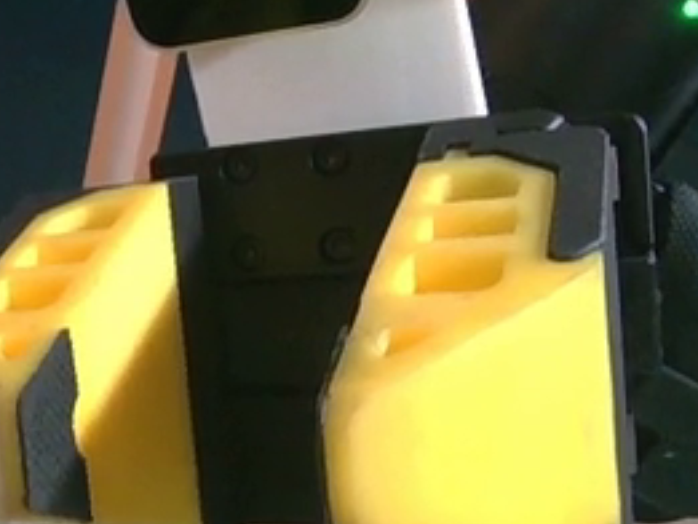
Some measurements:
**Taking depth into account, what's the distance between pixel <501, 359> and pixel <335, 287>?
(1) 0.21 metres (2) 0.07 metres (3) 0.04 metres (4) 0.12 metres**
2

**Pixel <250, 397> and pixel <185, 495>: which is further from the camera?
(1) pixel <185, 495> (2) pixel <250, 397>**
2

**What distance is there between pixel <156, 17> and pixel <394, 426>?
(1) 0.10 metres (2) 0.07 metres**
1

